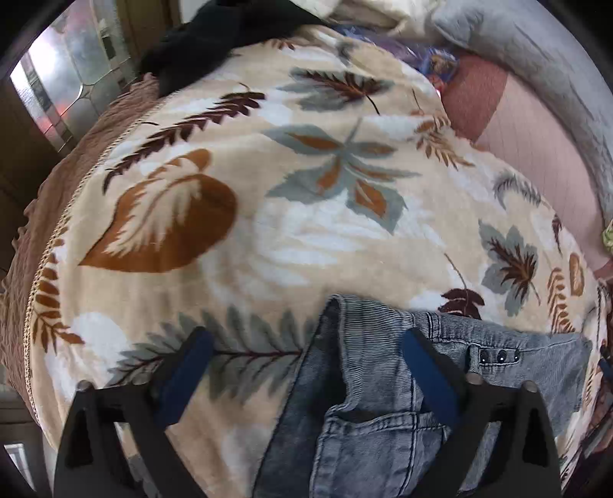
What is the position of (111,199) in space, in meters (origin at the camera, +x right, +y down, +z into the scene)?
(-0.196, -0.065, 0.170)

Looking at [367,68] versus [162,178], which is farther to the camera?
[367,68]

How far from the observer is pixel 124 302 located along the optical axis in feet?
0.48

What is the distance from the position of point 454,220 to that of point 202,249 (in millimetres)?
249

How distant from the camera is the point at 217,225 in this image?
0.553 ft

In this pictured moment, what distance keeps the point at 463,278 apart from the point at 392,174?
12.8 centimetres

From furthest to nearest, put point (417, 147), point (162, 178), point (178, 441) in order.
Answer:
point (417, 147)
point (162, 178)
point (178, 441)

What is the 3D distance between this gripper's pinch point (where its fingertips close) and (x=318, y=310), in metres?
0.04

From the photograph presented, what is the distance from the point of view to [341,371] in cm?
13.4

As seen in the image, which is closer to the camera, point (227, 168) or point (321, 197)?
point (227, 168)

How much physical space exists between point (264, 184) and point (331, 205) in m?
0.06

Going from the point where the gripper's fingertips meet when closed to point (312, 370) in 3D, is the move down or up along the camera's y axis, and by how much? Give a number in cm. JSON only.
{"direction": "down", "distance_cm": 3.7}

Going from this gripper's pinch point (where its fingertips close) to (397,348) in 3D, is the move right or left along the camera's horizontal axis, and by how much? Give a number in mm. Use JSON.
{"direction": "right", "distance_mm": 64}

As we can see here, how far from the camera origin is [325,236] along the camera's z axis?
184mm

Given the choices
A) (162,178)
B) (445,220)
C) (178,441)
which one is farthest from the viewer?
(445,220)

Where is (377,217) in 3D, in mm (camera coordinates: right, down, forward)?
(62, -40, 197)

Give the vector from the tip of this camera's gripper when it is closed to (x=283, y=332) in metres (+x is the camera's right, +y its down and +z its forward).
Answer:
(-0.015, 0.013, 0.028)

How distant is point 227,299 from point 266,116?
19.9 cm

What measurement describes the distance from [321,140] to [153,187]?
15.9cm

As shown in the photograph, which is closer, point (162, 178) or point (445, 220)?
point (162, 178)

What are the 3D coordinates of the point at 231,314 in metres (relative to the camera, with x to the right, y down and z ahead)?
(-0.052, 0.035, 0.156)

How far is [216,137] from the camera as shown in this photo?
205mm

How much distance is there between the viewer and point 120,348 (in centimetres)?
13.5

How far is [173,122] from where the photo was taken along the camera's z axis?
0.21m

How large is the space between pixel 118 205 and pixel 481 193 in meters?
0.43

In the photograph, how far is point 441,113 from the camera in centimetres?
29.5

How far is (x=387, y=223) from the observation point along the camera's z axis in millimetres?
197
